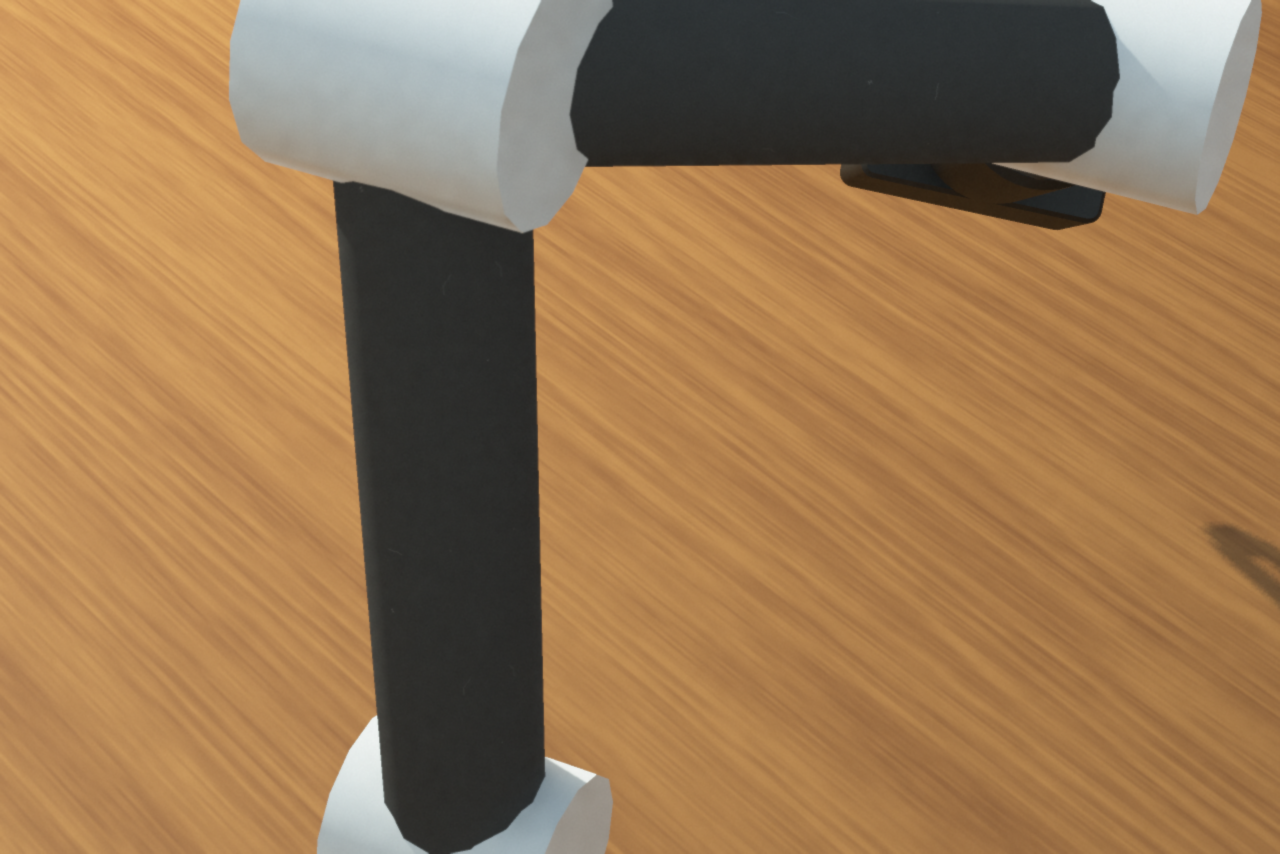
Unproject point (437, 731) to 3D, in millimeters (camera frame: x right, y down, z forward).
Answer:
(-57, 86, 727)

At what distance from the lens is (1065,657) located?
101.0 centimetres

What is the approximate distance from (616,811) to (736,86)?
0.39m

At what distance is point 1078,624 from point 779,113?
0.43 meters

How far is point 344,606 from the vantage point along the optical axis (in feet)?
3.37

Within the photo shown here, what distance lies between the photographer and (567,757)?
96.7cm

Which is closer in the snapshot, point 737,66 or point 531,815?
point 737,66

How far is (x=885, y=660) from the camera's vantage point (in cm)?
100.8

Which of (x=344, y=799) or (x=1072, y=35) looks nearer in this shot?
(x=1072, y=35)

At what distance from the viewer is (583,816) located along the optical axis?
2.561 feet

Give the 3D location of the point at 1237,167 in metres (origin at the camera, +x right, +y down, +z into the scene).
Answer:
(0.296, -0.128, 1.274)

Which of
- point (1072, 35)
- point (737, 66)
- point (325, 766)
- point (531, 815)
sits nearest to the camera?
point (737, 66)

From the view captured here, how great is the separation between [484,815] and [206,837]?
0.711 ft

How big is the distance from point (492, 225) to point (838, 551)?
46.2cm

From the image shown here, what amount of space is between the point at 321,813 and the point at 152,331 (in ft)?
1.00

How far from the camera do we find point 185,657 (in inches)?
39.54

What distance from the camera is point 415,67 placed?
579 millimetres

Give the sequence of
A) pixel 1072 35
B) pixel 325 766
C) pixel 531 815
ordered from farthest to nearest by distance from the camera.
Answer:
pixel 325 766 > pixel 531 815 > pixel 1072 35

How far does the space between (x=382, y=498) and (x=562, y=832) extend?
0.466 feet

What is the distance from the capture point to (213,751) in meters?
0.97

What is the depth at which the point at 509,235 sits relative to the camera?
627 millimetres

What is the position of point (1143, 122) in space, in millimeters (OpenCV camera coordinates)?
(139, -84, 711)
